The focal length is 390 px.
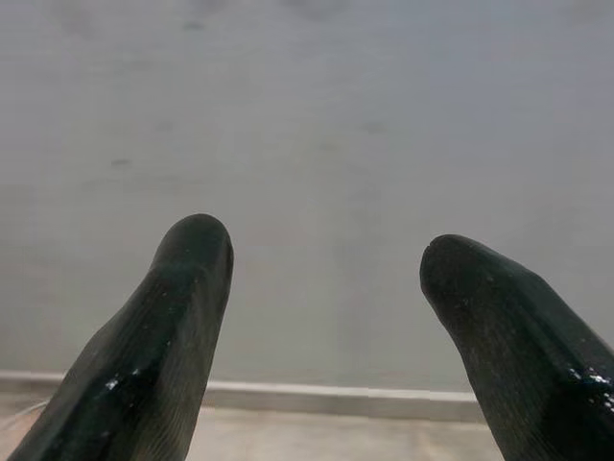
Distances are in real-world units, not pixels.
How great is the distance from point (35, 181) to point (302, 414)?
0.748 meters

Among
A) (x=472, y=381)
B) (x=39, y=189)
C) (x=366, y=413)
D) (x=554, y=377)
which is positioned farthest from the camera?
(x=366, y=413)

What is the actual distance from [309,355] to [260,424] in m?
0.220

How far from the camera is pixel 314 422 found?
87.3cm

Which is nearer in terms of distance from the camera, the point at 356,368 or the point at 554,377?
the point at 554,377

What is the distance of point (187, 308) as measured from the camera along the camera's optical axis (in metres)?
0.065

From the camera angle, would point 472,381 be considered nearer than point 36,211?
Yes

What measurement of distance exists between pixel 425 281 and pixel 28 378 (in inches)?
45.35

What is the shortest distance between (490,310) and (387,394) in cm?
84.5

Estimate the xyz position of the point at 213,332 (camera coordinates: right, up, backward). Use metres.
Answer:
(-0.020, -0.022, -0.082)

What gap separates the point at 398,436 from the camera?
0.835 metres

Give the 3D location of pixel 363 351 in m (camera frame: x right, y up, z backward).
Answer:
(0.111, -0.246, -0.789)

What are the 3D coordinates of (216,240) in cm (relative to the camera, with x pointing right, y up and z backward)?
(-2.1, -0.2, -8.8)

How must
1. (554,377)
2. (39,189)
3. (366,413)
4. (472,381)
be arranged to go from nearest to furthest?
(554,377) < (472,381) < (39,189) < (366,413)

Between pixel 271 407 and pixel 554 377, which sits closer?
pixel 554 377

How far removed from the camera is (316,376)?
839 mm

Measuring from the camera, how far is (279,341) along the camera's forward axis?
79.6 cm

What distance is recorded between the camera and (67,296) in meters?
0.804

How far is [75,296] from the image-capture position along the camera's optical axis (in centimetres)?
80.2

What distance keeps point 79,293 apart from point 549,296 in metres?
0.903

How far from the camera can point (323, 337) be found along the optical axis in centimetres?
78.1

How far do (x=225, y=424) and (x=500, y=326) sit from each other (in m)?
0.945

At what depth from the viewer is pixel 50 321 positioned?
0.838 m
